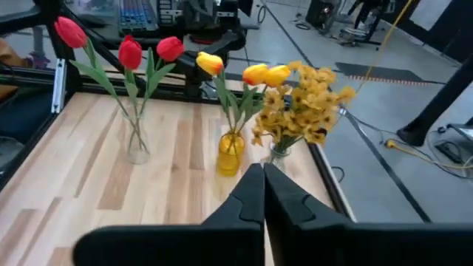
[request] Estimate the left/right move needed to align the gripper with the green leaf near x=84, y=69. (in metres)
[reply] Roughly 0.284 metres left.
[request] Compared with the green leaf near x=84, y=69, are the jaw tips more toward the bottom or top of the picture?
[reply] The jaw tips are closer to the bottom edge than the green leaf near x=84, y=69.
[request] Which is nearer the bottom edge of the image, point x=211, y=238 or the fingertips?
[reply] Point x=211, y=238 is nearer the bottom of the image than the fingertips.
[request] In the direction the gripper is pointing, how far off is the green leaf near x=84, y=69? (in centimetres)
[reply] Estimated 33.4 centimetres.
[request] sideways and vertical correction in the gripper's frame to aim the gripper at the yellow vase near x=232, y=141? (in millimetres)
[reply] Shift 28 millimetres left and 155 millimetres down.
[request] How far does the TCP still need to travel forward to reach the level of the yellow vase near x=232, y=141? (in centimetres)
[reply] 42.1 centimetres in the pointing direction.
